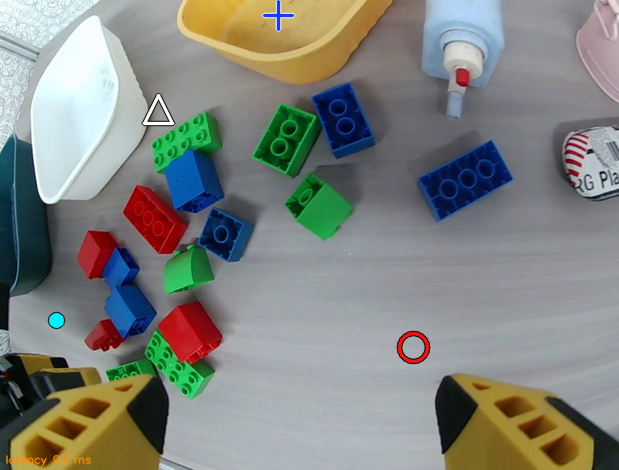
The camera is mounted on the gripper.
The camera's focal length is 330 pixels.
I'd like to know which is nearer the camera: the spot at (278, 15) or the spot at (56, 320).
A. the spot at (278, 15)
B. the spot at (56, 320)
A.
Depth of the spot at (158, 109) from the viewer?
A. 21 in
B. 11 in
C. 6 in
B.
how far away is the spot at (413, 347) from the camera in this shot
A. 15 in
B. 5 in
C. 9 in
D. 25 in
C.
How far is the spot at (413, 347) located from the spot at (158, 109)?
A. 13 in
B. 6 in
A.
